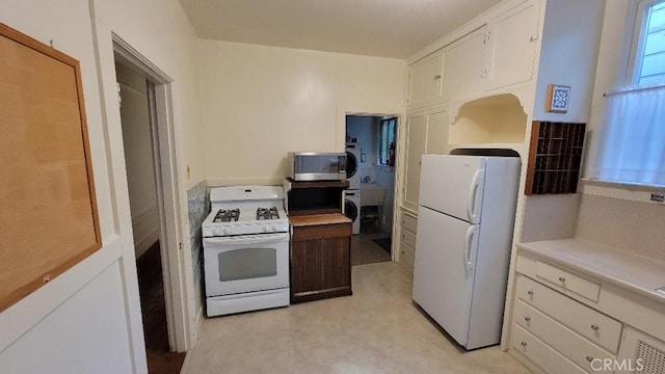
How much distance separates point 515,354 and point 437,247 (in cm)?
93

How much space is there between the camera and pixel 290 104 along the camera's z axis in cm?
317

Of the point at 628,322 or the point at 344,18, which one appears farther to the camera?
the point at 344,18

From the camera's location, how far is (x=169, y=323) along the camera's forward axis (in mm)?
2045

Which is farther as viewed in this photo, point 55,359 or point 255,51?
point 255,51

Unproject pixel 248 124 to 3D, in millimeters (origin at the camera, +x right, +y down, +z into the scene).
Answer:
(-935, -703, 3078)

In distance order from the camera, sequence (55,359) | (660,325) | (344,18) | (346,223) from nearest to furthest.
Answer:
(55,359), (660,325), (344,18), (346,223)

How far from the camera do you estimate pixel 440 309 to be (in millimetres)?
2330

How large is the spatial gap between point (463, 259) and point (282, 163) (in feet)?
6.99

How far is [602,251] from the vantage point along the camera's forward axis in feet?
6.16

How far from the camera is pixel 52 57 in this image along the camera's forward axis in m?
0.74

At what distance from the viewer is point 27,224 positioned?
2.20ft

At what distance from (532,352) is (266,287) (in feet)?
7.01

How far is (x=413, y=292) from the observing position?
2758 mm

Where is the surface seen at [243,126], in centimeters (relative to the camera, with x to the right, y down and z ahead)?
(-99, -68, 306)

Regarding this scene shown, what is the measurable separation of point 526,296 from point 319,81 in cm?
282

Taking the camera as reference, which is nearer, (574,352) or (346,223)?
(574,352)

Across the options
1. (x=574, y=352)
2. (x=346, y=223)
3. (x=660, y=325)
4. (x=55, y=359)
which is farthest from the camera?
(x=346, y=223)

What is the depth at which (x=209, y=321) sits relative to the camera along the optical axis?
2.46m

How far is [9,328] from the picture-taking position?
60cm

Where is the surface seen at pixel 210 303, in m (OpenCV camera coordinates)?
(-1.10, 1.05, 2.48)

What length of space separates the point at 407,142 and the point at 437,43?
3.68 ft

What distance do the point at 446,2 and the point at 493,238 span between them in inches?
71.4
